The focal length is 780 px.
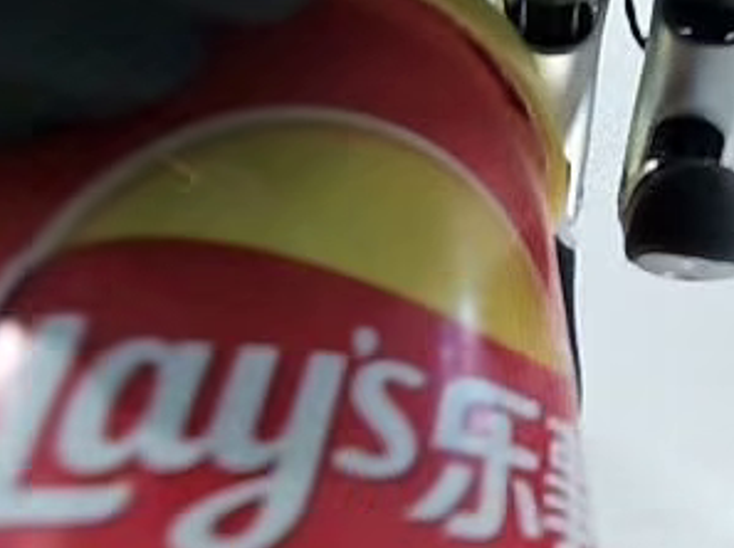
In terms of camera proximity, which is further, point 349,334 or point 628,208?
point 628,208

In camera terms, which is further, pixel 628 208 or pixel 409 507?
pixel 628 208

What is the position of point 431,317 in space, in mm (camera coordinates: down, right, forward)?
(3, 5, 62)

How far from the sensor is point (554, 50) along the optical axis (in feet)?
0.412

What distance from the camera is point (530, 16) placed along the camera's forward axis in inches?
4.79

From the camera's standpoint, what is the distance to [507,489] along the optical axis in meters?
0.060

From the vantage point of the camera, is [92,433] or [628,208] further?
[628,208]

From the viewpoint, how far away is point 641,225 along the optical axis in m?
0.118

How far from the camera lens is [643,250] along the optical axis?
0.382 ft

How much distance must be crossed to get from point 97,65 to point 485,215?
3.3 cm

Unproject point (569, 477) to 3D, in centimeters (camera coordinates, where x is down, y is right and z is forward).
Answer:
(1.8, 1.8, 6.6)

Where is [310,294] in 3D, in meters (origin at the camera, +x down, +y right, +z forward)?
(0.002, -0.004, 0.060)

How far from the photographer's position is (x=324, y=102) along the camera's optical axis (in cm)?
6.8

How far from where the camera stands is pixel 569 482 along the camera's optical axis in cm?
6.5

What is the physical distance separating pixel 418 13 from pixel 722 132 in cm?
6.7

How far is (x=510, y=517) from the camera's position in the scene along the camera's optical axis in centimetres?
5.9

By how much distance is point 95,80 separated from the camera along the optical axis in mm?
64

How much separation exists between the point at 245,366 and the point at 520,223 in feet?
0.103

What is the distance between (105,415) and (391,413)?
0.066ft

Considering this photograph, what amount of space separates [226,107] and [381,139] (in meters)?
0.013
